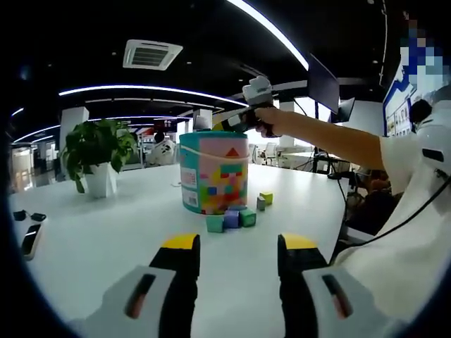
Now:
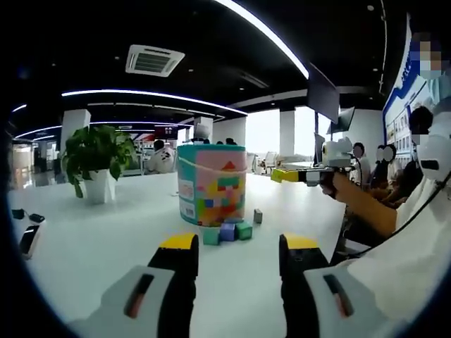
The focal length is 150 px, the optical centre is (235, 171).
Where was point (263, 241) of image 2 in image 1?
[267, 229]
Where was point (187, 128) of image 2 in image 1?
[187, 121]
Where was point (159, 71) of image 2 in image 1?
[157, 65]
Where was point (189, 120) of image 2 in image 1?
[188, 112]
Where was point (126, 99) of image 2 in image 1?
[124, 94]
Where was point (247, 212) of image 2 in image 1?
[250, 199]
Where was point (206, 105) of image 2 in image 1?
[205, 98]
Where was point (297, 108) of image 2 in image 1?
[296, 98]
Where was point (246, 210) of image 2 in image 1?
[249, 198]
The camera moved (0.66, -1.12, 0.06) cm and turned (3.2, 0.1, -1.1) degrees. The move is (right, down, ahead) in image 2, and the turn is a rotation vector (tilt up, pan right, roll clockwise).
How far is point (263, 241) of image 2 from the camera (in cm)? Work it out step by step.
Match in image 1: (267, 229)
Lens distortion: too large to triangulate
Depth ≈ 29.2 cm
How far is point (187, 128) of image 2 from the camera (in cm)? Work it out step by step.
Match in image 1: (187, 121)
Lens distortion: small
Corrected for the turn = (187, 121) rotated by (-3.2, -0.1, 1.1) degrees = (188, 129)
Parallax in x = 188 - 187 = 1 px, too small to triangulate
Depth ≈ 611.0 cm
